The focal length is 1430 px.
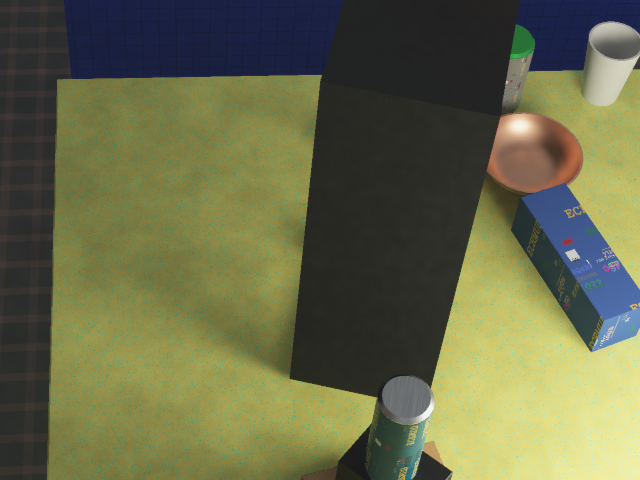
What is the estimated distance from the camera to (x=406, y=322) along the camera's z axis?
156.4 cm

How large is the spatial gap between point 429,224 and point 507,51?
19.5 centimetres

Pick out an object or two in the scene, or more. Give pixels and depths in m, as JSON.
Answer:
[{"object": "cup", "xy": [608, 61], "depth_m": 1.926}, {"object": "box", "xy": [578, 266], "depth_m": 1.748}]

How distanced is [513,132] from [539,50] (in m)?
0.620

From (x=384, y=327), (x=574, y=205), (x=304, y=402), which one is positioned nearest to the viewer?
(x=384, y=327)

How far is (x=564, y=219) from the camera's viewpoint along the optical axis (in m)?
1.791

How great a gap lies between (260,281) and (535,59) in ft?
3.142

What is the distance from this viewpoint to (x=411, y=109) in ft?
4.260

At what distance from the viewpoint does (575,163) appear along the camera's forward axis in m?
1.906

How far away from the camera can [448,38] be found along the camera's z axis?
1.338m

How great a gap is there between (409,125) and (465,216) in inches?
5.25

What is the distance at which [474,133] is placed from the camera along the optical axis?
130.6 centimetres

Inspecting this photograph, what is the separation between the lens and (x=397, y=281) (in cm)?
150.8

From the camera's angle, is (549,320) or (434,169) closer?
(434,169)

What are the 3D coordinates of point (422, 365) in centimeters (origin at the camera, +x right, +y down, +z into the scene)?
(11.6, 14.3, 162.4)

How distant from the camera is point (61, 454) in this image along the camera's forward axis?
5.325ft

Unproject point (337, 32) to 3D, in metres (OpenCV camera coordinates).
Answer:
(0.016, -0.193, 1.333)

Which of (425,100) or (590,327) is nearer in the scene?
(425,100)
